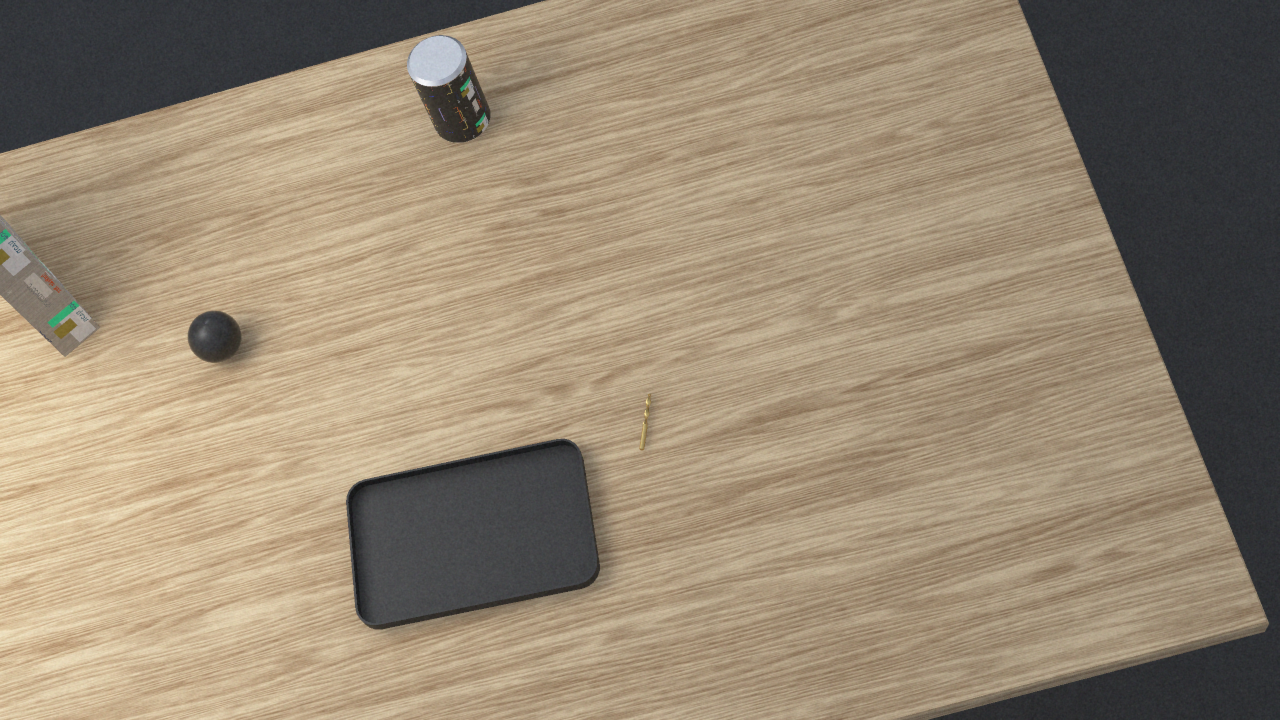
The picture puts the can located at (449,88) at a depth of 6.2 feet.
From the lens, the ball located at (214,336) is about 6.2 feet away.
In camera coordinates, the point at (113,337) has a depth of 6.4 feet.
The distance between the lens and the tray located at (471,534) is 5.9 feet.
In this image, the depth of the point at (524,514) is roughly 5.9 feet.
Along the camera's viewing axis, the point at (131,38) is 9.8 feet out.
